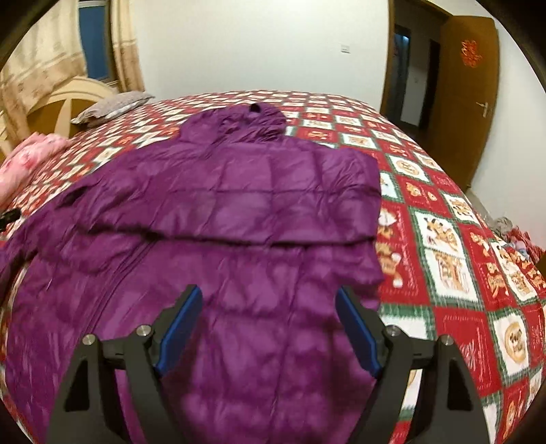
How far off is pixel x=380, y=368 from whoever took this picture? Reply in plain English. Pixel x=380, y=368 appears at a camera distance of 2.2 in.
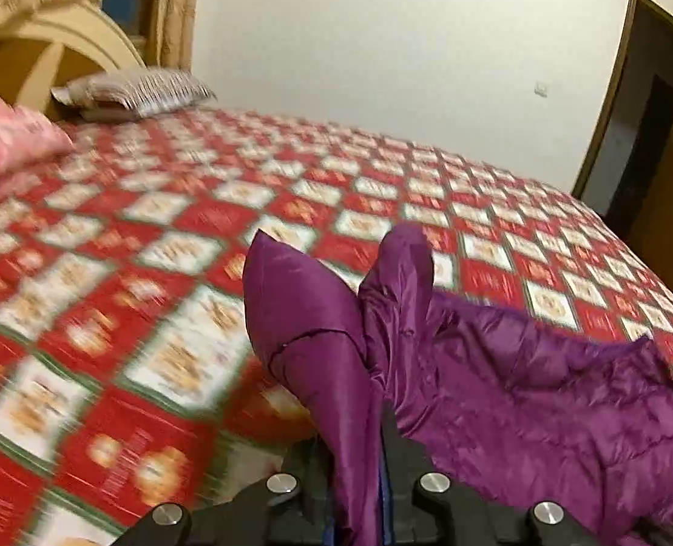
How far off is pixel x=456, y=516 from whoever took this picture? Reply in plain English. Pixel x=456, y=516 appears at a camera distance of 2.4 in.
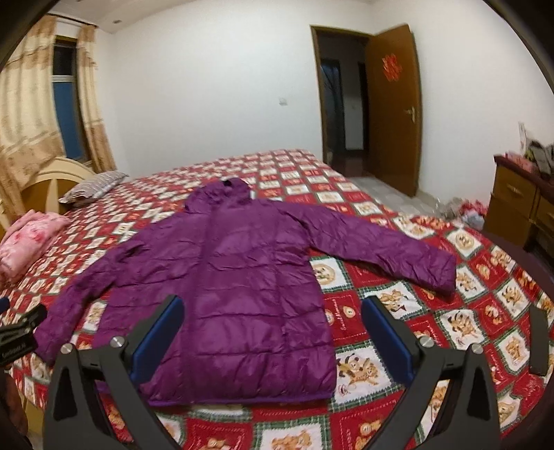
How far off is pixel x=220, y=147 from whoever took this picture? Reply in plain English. Pixel x=220, y=147 appears at a camera distance of 89.1 in.
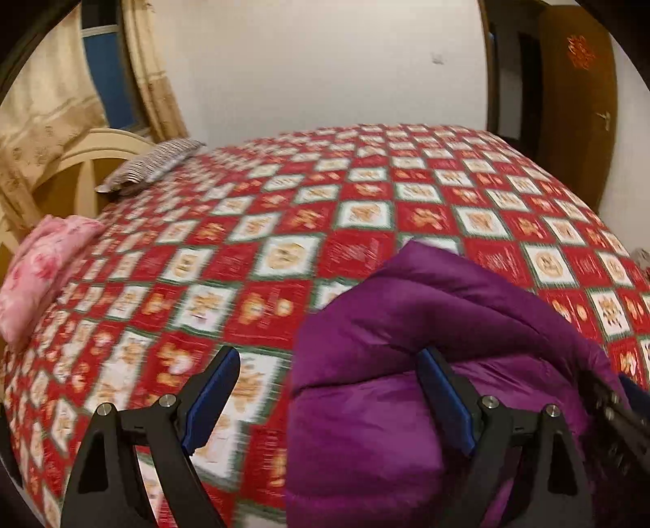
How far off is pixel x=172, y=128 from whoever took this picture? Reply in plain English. Pixel x=172, y=128 appears at a camera distance of 49.9 in.
